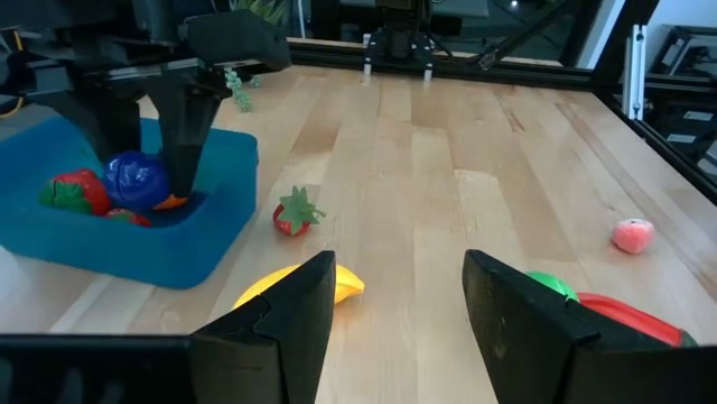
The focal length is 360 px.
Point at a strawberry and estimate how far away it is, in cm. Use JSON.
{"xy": [77, 191], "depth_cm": 28.1}
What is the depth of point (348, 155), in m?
0.42
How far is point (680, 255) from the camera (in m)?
0.32
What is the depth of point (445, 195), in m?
0.37
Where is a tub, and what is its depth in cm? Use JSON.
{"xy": [219, 229], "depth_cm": 26.5}
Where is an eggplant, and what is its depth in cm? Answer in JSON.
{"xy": [138, 181], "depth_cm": 21.8}
